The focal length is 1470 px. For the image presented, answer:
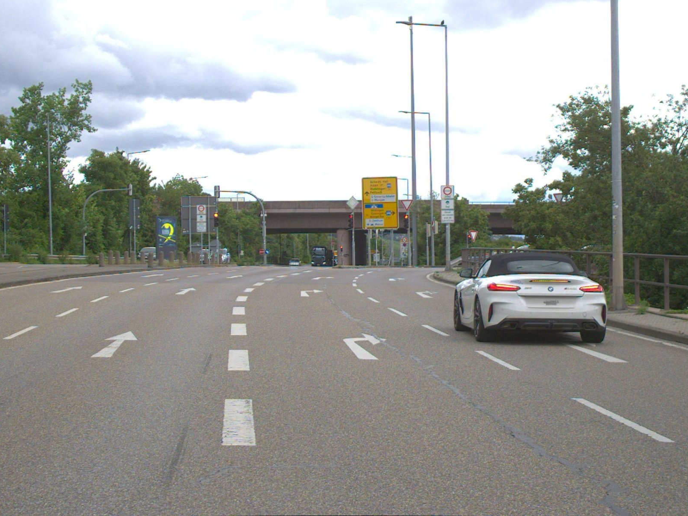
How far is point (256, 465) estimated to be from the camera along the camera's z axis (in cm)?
984

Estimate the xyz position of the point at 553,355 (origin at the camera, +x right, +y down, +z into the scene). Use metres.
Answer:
(2.76, 1.29, 19.50)

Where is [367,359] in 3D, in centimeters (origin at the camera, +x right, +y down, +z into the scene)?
(29, 126, 1836)

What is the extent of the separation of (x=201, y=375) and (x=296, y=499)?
7556 millimetres

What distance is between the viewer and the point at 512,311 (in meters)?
20.3

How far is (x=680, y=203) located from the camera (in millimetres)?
31810

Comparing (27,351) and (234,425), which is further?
(27,351)

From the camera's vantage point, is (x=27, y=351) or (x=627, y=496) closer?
(x=627, y=496)

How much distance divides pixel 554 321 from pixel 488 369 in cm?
327

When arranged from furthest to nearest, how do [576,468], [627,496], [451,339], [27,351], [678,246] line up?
1. [678,246]
2. [451,339]
3. [27,351]
4. [576,468]
5. [627,496]

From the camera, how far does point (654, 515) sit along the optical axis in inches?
326

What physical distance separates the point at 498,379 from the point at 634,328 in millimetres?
9540

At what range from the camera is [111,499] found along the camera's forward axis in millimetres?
8466

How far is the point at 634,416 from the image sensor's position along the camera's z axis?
1275 centimetres

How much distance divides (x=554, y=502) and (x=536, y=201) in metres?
36.1

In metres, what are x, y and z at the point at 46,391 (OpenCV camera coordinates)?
(-2.87, 1.28, 14.21)

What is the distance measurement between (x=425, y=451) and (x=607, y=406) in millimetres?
3590

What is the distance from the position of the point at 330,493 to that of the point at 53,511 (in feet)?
5.42

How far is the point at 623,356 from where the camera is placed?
1947 cm

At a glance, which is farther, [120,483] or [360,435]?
[360,435]

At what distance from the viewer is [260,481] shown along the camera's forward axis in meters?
9.21

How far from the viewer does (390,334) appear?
23303 millimetres

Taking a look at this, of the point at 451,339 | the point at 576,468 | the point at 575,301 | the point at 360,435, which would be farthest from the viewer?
the point at 451,339
